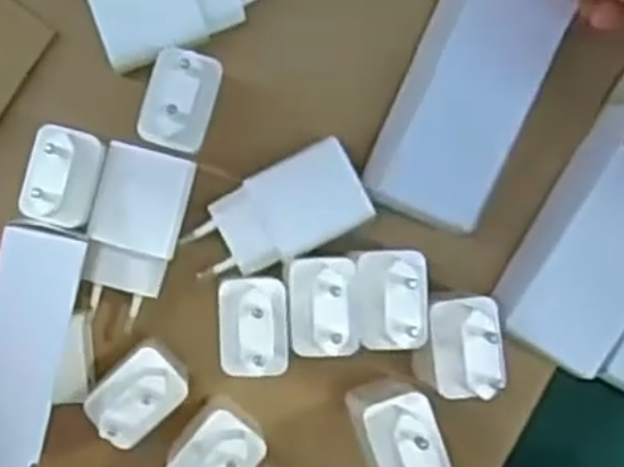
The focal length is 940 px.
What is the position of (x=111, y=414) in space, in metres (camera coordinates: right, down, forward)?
(-0.079, 0.071, 0.360)

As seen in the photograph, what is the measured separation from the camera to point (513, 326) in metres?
0.412

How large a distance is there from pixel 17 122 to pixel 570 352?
0.257 m

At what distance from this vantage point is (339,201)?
40.8 centimetres

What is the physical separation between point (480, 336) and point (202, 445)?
0.381 feet

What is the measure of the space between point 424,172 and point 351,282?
56mm

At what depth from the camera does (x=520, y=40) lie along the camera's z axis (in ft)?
1.303

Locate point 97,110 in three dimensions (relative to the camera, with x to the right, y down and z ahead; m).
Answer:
(-0.100, -0.057, 0.428)

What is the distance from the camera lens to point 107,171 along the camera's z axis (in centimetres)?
39.9

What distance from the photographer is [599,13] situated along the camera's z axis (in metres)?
0.397

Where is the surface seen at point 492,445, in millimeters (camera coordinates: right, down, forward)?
(76, 94, 439)

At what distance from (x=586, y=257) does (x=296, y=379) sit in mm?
130

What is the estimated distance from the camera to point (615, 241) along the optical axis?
41.8 centimetres

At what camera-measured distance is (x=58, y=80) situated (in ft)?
1.373

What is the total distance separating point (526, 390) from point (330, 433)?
8.8 centimetres

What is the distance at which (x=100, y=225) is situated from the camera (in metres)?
0.398

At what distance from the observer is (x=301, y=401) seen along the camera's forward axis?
0.424 metres
